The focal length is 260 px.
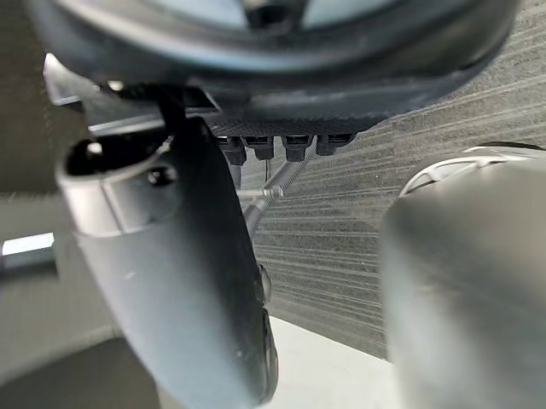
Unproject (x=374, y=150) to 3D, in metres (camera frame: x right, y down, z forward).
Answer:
(0.258, -0.151, 0.686)

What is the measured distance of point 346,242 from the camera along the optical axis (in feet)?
2.58

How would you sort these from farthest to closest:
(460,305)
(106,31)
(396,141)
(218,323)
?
(396,141) → (460,305) → (218,323) → (106,31)

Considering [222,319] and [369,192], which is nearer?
[222,319]

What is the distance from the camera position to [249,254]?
75 mm

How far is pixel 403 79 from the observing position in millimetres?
50

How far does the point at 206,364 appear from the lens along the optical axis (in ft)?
0.21

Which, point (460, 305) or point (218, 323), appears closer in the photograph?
point (218, 323)

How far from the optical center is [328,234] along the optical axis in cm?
83.1

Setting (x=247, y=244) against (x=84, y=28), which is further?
(x=247, y=244)

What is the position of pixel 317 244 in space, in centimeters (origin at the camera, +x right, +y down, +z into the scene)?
(13.5, 12.5, 86.4)

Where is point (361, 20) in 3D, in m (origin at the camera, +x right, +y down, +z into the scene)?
(0.013, -0.030, 0.041)

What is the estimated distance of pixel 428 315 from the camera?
18.8 centimetres

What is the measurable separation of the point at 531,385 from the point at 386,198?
1.868 feet

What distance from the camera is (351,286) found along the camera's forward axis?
2.612 ft

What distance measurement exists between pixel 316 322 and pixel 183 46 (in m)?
0.99

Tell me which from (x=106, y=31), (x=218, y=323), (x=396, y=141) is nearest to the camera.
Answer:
(x=106, y=31)

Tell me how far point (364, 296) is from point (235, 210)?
2.615 ft

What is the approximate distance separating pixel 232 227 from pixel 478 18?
64 mm

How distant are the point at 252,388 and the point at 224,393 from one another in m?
0.01

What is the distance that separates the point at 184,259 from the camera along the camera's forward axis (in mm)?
53

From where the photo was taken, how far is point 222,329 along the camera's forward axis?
0.06m

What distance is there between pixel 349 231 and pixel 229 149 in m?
0.71
